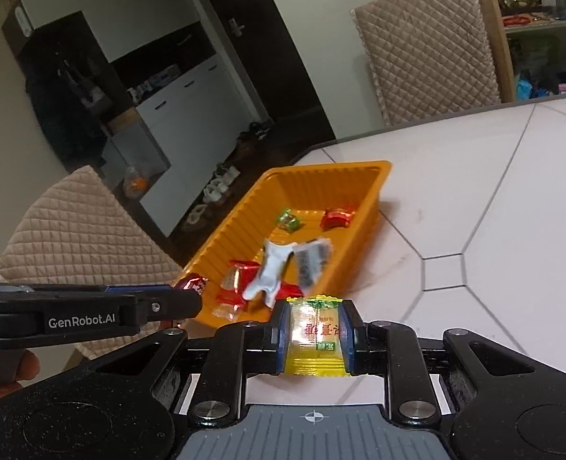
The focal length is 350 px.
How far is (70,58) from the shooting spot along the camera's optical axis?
71.54 inches

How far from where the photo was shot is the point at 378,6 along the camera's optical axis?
950 millimetres

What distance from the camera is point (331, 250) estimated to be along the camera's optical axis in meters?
0.431

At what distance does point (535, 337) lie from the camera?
23.7cm

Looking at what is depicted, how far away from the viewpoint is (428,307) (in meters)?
0.322

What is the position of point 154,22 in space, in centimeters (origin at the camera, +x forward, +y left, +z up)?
(225.3, 104.1, 159.6)

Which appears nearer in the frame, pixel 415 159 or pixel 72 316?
pixel 72 316

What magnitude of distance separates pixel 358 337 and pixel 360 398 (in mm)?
227

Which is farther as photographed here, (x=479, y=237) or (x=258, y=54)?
(x=258, y=54)

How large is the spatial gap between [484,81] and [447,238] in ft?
2.965

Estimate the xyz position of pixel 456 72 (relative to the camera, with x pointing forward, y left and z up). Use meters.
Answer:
(0.978, -0.567, 0.528)

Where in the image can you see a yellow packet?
[315, 334]

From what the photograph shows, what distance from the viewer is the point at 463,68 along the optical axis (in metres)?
0.959

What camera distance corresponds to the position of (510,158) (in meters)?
0.418

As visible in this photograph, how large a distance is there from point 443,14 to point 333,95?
65.3 centimetres

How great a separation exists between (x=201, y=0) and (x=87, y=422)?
3418 mm

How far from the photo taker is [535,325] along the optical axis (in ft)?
0.803

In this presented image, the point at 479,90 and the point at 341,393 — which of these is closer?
the point at 341,393
